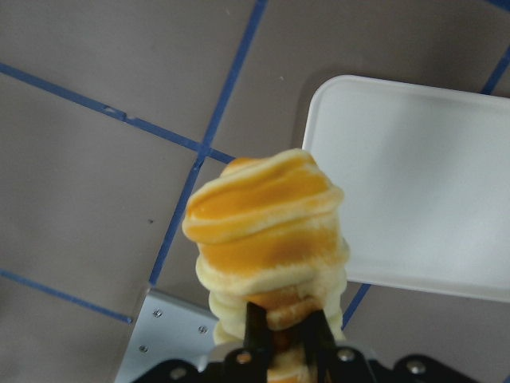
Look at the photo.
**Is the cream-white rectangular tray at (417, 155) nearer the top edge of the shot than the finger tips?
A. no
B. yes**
B

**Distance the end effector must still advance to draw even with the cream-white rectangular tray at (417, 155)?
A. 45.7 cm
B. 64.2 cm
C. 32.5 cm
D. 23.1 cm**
D

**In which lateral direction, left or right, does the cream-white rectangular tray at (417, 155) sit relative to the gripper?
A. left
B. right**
B

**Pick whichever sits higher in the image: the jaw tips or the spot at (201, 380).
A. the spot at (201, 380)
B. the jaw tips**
B

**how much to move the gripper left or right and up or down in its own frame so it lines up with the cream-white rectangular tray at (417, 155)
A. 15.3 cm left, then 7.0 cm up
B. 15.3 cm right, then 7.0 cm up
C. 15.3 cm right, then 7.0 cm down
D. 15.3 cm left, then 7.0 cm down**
B

